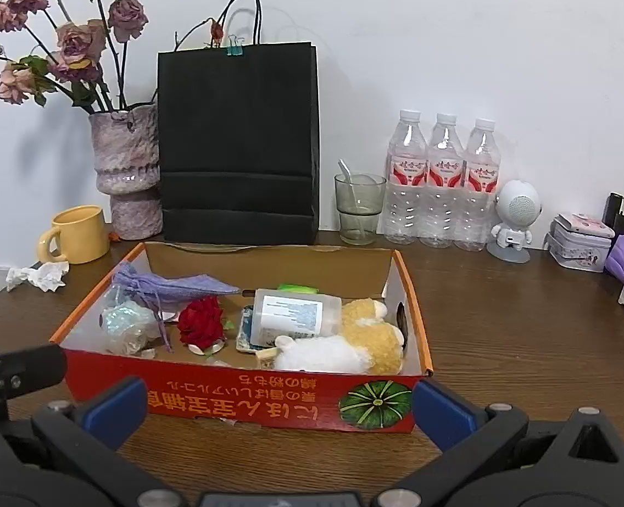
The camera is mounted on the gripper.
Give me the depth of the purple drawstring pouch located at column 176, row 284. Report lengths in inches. 16.3 inches
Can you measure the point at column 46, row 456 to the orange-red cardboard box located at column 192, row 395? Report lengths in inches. 10.3 inches
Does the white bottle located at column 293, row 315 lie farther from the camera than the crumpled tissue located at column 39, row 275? nope
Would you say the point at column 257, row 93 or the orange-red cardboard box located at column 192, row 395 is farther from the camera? the point at column 257, row 93
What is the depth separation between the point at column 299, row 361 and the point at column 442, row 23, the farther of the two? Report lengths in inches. 9.2 inches
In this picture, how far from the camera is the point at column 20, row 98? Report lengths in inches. 19.3 inches
